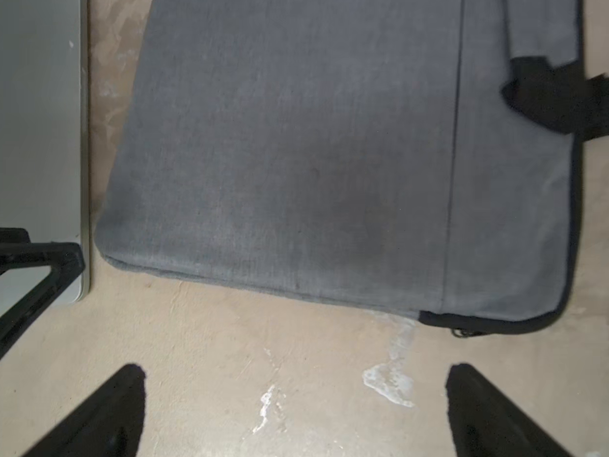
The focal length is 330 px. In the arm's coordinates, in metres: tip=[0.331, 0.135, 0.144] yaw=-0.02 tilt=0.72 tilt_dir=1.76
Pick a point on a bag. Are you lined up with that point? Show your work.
Bag: at (369, 107)
Going straight down, the gripper lands at: (334, 331)
Offset right in the picture ≈ 0.028 m
Offset up in the picture ≈ 0.130 m
Picture right, in the arm's axes = (cos(yaw), sin(yaw)) = (cos(-0.02), sin(-0.02)) = (1.000, -0.020)
Picture up, in the arm's axes = (-sin(yaw), cos(yaw)) = (0.020, 1.000)
Move = offset right · picture right + offset up · picture up = 0.028 · (1.000, -0.020) + 0.130 · (0.020, 1.000) = (0.031, 0.129) m
New position = tip + move = (0.331, 0.135) + (0.031, 0.129) = (0.362, 0.264) m
Length of the move = √(0.031² + 0.129²) = 0.133 m
Lined up (within 0.02 m)? 0.133 ≥ 0.02, so no
